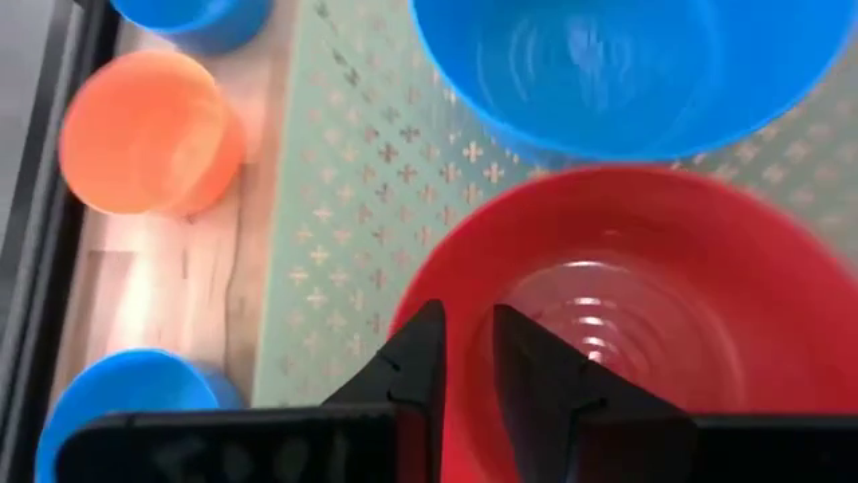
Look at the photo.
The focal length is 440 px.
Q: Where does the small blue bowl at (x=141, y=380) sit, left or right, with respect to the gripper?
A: Left, I think.
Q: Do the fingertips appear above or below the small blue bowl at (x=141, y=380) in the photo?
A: In the photo, the fingertips are above the small blue bowl at (x=141, y=380).
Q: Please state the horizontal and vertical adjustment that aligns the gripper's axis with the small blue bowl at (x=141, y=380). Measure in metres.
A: It's 0.206 metres left and 0.128 metres down in the gripper's frame.
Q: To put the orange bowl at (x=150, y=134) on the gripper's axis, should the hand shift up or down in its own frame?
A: To aim directly at the orange bowl at (x=150, y=134), the end effector must shift, in its own frame, up.
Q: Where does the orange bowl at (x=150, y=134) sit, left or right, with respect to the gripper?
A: Left, I think.
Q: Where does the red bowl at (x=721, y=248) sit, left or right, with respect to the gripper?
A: Right, I think.
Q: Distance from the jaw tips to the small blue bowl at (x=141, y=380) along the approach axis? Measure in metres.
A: 0.143 metres from the fingertips.
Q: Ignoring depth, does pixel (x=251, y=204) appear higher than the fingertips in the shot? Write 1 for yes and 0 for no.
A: 1.
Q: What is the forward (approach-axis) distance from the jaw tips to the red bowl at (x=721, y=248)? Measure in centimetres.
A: 1.0 centimetres or so.
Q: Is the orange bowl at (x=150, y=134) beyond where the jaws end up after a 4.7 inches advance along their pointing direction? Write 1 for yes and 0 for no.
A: 1
